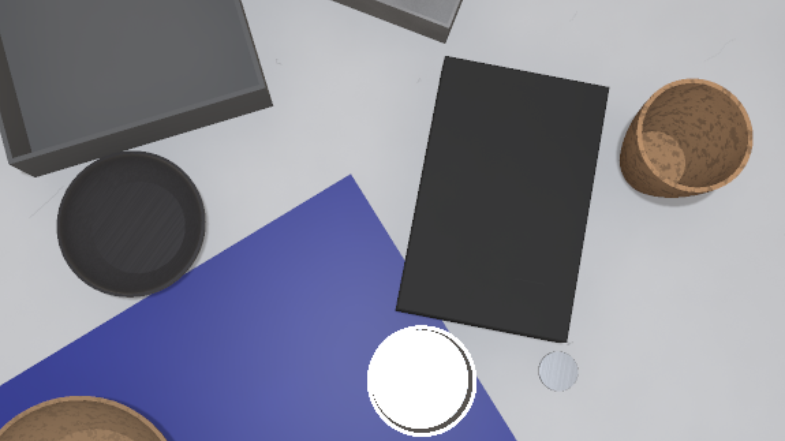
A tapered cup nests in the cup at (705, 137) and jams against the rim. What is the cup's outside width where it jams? 5.3 centimeters
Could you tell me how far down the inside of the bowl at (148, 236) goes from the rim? 1.7 centimeters
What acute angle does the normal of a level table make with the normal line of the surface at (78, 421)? 51°
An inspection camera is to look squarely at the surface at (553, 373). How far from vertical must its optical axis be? 0°
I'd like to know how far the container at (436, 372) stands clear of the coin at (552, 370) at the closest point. 3.8 centimeters
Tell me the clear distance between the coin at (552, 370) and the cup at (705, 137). 9.9 centimeters
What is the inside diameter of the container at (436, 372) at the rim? 5.4 centimeters
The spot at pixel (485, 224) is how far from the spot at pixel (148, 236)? 18.9 centimeters
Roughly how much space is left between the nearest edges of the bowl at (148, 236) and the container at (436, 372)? 11.0 centimeters
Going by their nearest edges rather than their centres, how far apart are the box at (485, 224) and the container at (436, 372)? 0.5 centimeters
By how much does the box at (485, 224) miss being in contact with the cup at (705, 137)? 1.2 centimeters
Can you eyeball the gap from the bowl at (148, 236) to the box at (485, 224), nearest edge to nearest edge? 11.0 centimeters
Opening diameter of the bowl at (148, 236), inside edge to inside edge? 7.7 centimeters
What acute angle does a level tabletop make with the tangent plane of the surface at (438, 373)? 0°
